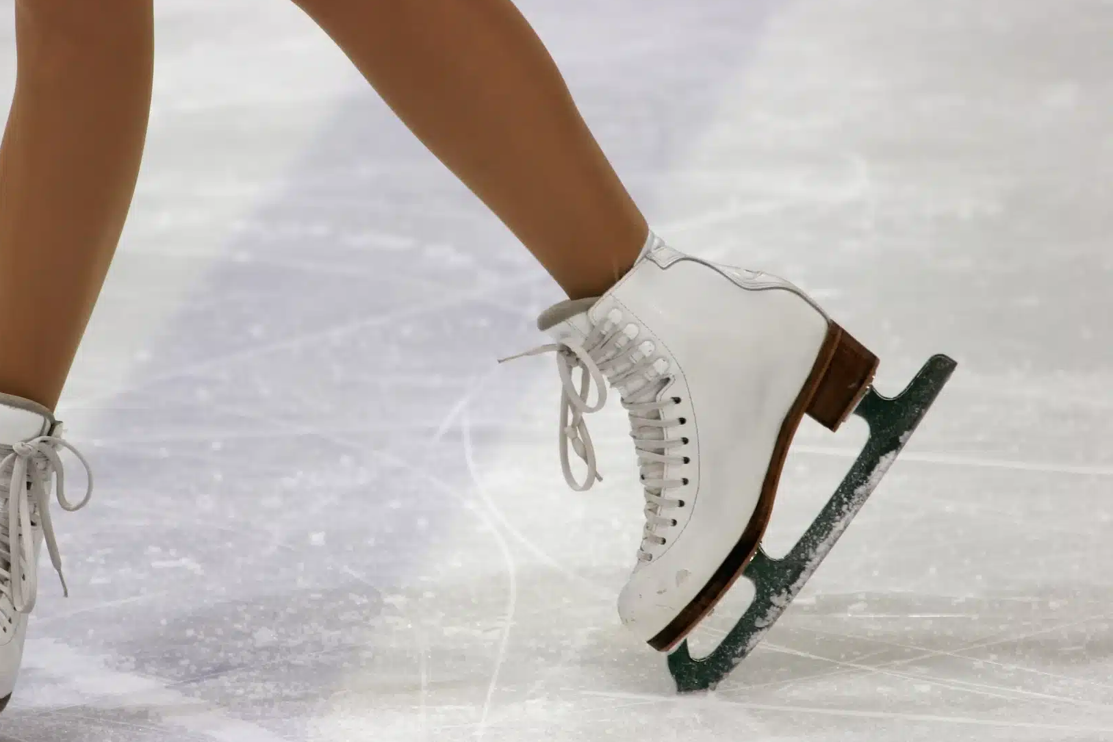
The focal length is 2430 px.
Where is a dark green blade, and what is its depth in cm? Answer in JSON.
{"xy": [820, 530], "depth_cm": 144.7}
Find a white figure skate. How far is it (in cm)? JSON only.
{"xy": [717, 433], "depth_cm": 143.8}
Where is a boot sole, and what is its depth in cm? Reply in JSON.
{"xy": [812, 402], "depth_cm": 145.4}
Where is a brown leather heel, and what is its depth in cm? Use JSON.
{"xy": [842, 381], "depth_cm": 144.8}
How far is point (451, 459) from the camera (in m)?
1.841
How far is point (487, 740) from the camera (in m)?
1.395
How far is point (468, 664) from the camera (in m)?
1.497
